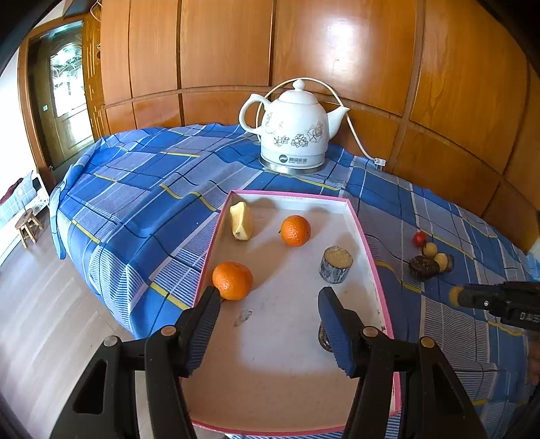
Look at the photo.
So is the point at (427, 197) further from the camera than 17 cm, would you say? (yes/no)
Yes
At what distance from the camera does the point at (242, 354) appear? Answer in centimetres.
Around 16.9 cm
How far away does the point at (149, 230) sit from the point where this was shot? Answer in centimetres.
Around 25.4 cm
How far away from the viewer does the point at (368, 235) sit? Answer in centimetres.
Around 27.5 cm
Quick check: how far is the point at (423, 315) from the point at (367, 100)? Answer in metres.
Around 0.498 m
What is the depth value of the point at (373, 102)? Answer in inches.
Around 15.8 in
